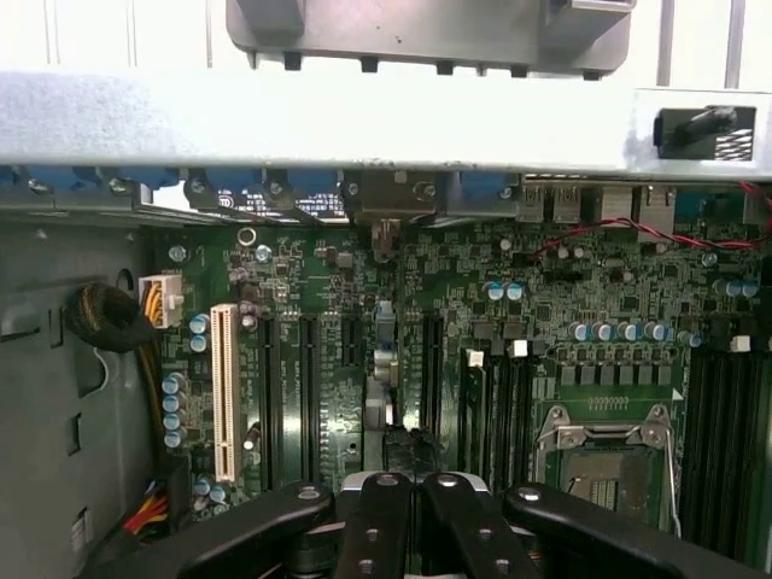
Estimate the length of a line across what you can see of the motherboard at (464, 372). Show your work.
Actual size ≈ 27.6 cm
Edges: (163, 365), (689, 378)
Size in pixels = sqrt((689 - 163)^2 + (378 - 365)^2) = 526 px
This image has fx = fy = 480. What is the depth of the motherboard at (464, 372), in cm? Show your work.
Depth = focal length * actual size / size in pixels = 480 * 27.6 / 526 = 25.2 cm
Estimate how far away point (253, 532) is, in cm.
8.6
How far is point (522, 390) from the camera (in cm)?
24.3
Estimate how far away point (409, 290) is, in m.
0.24
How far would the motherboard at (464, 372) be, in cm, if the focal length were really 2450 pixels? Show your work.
Depth = focal length * actual size / size in pixels = 2450 * 27.6 / 526 = 128.6 cm
